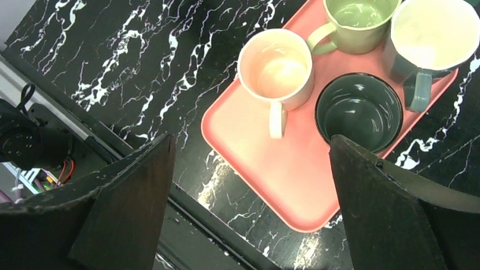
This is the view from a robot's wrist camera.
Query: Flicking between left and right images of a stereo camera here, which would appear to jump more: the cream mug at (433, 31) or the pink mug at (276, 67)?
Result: The cream mug.
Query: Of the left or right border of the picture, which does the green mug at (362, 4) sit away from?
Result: Left.
